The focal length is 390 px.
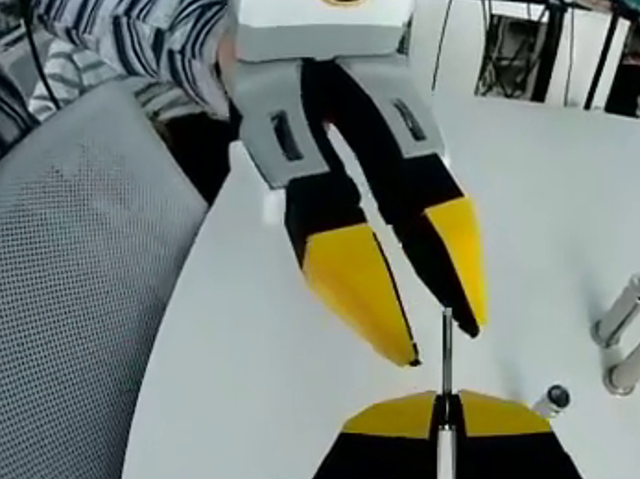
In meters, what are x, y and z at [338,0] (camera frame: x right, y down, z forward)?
(0.002, -0.088, 0.126)

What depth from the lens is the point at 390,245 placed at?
1.047 ft

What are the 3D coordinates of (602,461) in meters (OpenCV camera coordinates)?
(0.162, 0.145, 0.166)

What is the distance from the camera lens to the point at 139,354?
0.927 ft

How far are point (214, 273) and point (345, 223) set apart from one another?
21.9cm

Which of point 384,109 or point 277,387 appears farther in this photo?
point 277,387

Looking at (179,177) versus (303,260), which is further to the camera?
(179,177)

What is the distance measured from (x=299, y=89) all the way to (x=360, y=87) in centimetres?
2.7

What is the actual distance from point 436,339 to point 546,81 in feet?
2.458

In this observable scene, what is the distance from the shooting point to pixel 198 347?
26.5cm

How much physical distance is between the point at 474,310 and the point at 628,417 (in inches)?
7.37

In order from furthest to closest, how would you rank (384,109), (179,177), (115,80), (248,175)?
(248,175) > (179,177) > (115,80) > (384,109)

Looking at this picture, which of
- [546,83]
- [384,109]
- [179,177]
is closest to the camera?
[384,109]

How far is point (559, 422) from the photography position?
19.3 cm

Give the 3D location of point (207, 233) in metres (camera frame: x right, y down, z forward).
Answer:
(-0.104, -0.005, 0.348)

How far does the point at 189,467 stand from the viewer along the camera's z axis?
0.667 feet

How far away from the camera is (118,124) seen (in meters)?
0.304

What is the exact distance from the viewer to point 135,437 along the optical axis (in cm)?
21.7

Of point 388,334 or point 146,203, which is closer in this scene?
point 388,334

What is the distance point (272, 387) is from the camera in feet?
0.786

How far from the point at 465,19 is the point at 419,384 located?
1970 mm

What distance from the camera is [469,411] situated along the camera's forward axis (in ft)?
0.294

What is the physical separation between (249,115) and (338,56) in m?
0.051
